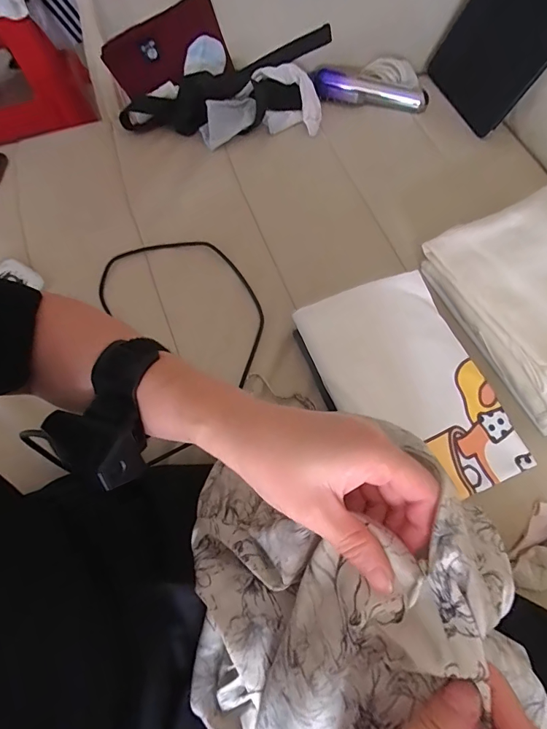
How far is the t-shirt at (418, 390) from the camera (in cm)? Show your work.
Edges: (342, 291), (471, 496)
True size ≈ 25.8 cm
Size in pixels = √((471 − 342)² + (496 − 291)²) = 242 px
Focal length ≈ 410 px
Distance = focal length × true size ÷ size in pixels = 410 × 25.8 ÷ 242 = 43.7 cm
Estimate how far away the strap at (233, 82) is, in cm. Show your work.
Edges: (120, 118), (331, 41)
True size ≈ 35.5 cm
Size in pixels = √((331 − 120)² + (118 − 41)²) = 225 px
Distance = focal length × true size ÷ size in pixels = 410 × 35.5 ÷ 225 = 64.7 cm
